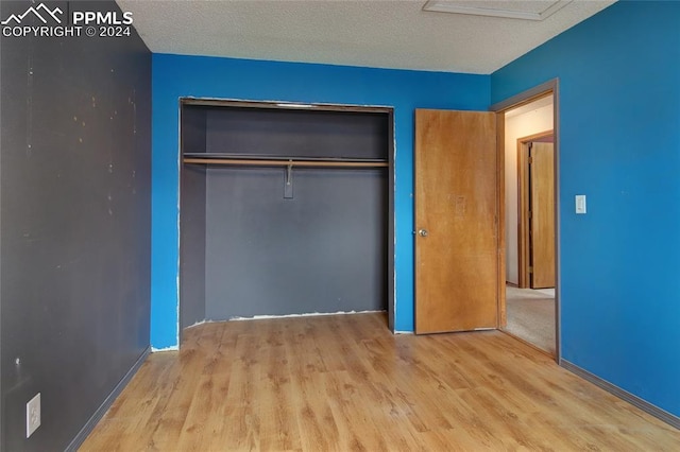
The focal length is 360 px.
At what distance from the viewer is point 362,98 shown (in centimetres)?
322

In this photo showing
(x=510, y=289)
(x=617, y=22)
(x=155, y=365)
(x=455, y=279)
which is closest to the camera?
(x=617, y=22)

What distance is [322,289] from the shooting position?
3908 mm

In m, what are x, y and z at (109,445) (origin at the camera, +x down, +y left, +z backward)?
(1.04, 1.10, -1.72)

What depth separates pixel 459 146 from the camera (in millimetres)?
3264

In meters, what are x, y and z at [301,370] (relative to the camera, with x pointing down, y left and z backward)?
(1.02, 0.27, -2.53)

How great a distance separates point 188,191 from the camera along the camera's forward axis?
331 cm

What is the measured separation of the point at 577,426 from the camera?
187 centimetres

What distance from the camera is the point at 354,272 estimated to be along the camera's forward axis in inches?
157

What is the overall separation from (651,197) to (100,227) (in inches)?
119

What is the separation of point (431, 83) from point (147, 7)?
2333 mm

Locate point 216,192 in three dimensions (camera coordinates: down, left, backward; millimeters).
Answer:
(-341, 1259, -3674)

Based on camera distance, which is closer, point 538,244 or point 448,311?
point 448,311

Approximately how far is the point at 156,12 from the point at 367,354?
2.80 metres

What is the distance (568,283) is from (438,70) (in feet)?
6.98

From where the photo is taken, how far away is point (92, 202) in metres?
1.87

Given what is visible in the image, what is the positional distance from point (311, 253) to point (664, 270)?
282 centimetres

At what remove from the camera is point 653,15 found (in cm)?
199

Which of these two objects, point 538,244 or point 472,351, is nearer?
point 472,351

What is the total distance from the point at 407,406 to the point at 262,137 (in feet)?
9.36

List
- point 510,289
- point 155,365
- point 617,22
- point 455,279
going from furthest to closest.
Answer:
point 510,289, point 455,279, point 155,365, point 617,22

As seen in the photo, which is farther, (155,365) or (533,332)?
(533,332)

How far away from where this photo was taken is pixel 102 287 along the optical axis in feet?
6.47
